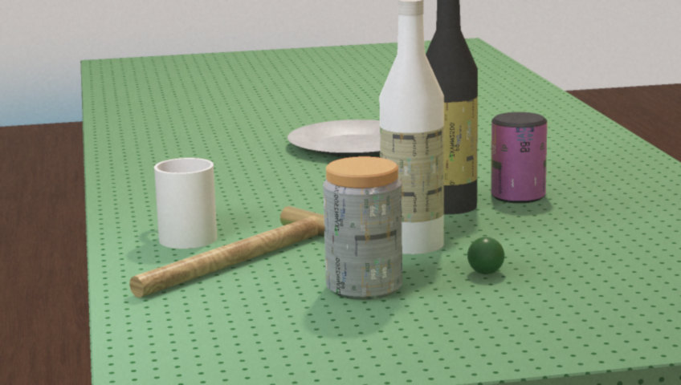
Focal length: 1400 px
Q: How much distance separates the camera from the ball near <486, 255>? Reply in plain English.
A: I'd say 1.58 m.
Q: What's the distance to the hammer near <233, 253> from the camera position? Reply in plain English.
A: Depth: 1.64 m.
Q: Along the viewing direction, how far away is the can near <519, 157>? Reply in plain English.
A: The depth is 1.84 m.
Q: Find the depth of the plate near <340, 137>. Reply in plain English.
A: Approximately 2.21 m.
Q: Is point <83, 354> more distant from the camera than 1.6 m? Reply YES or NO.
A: YES
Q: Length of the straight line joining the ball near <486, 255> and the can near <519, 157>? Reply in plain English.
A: roughly 0.30 m
